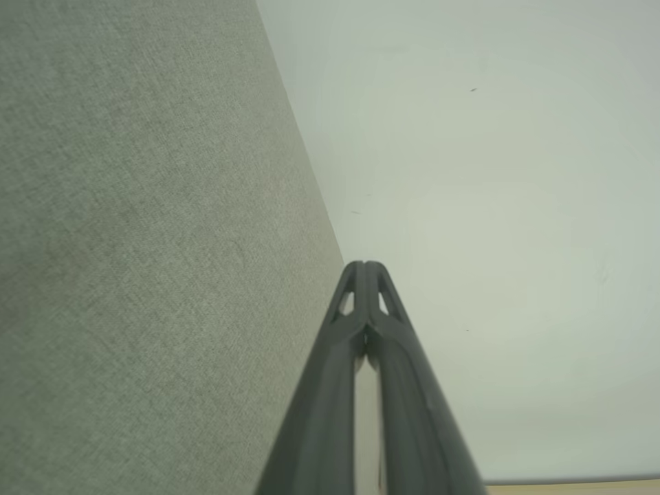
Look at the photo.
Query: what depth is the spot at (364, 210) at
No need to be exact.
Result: Around 673mm
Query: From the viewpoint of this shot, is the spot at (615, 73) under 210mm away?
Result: No
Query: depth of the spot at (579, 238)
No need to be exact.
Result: Around 624mm
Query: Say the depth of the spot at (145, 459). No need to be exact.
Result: Around 149mm
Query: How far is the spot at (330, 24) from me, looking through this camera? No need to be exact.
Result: Around 518mm
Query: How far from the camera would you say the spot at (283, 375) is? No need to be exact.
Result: Around 264mm
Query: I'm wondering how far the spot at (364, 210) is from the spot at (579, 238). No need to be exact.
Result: Around 433mm
